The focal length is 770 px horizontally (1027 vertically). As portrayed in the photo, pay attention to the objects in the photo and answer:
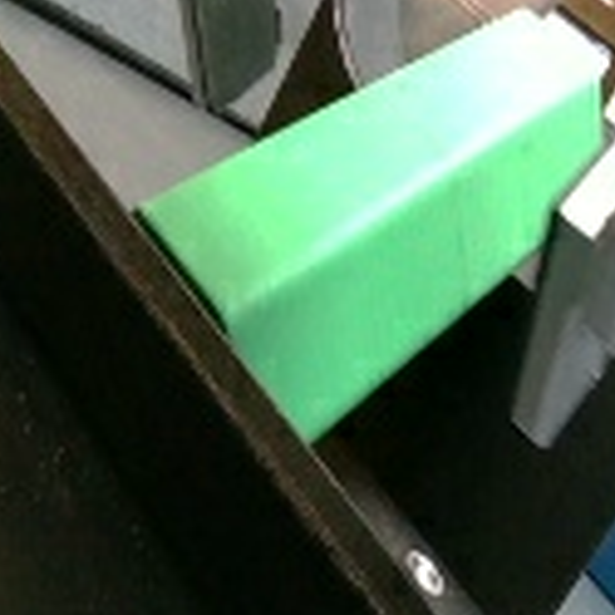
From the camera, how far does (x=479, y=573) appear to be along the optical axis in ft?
0.57

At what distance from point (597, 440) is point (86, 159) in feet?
0.37

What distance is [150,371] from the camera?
4.19 inches

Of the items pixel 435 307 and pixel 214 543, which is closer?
pixel 214 543

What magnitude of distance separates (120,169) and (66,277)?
0.471ft

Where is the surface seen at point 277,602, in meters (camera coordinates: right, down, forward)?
(-0.004, 0.029, 0.100)

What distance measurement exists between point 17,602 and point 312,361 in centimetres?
5.1

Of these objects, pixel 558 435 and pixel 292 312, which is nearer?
pixel 292 312

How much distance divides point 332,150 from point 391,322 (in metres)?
0.03

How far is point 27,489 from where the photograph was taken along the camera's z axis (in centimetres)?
11.9

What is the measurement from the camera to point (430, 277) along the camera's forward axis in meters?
0.13

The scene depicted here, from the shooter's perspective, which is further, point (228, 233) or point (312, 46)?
point (312, 46)

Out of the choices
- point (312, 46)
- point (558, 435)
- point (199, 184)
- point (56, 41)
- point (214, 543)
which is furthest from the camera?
point (56, 41)

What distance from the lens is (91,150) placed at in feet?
0.83

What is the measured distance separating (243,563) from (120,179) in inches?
6.49

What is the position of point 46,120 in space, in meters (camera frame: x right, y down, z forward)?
(-0.038, -0.020, 0.115)

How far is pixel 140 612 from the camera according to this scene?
4.54 inches

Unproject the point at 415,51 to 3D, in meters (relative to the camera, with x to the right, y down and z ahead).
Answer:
(0.095, -0.167, 0.676)

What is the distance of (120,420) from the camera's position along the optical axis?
0.402ft

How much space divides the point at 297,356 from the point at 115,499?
0.120 ft

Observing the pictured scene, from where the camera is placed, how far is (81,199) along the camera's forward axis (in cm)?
10.7

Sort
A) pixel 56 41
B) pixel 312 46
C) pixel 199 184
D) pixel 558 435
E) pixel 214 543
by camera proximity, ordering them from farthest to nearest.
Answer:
1. pixel 56 41
2. pixel 312 46
3. pixel 558 435
4. pixel 199 184
5. pixel 214 543

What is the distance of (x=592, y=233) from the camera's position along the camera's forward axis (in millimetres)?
112
